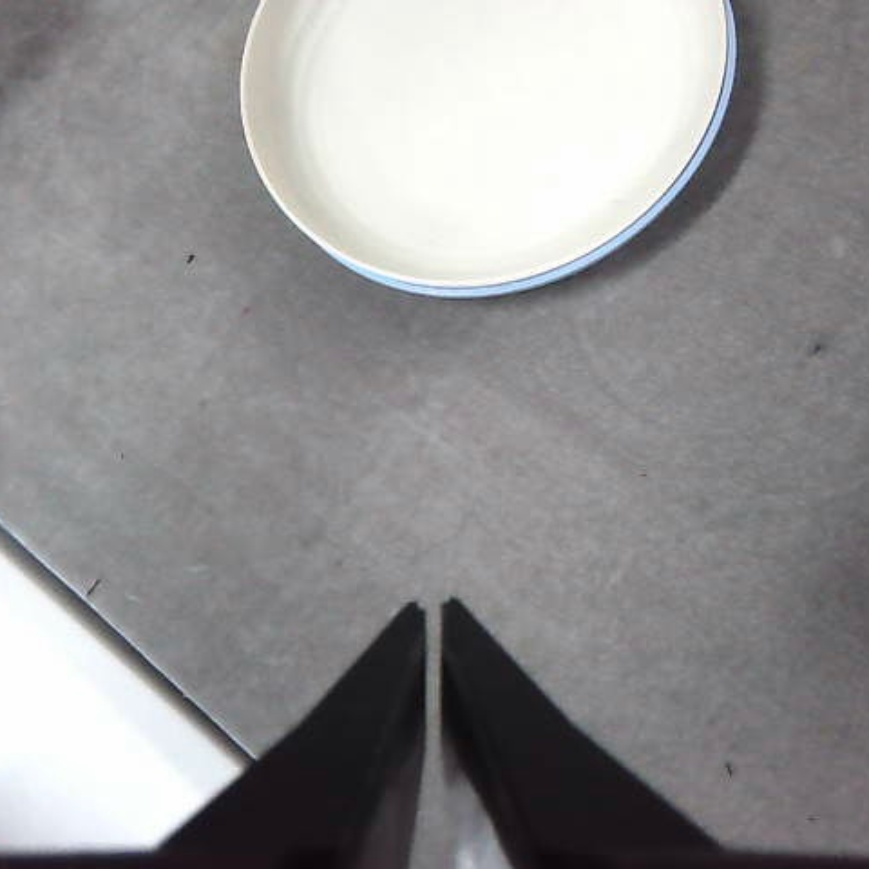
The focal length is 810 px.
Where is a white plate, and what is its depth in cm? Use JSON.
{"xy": [477, 133], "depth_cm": 36.1}
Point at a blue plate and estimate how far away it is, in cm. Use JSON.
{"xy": [687, 176], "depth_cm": 31.0}
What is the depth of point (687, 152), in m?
0.31
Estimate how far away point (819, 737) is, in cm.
27.6
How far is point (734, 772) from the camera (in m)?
0.28
